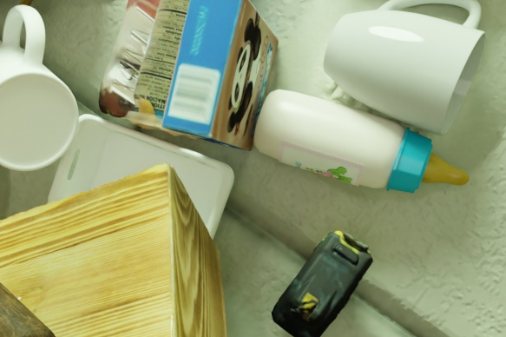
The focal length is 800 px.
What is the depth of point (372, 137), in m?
0.529
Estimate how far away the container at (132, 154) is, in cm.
60.1
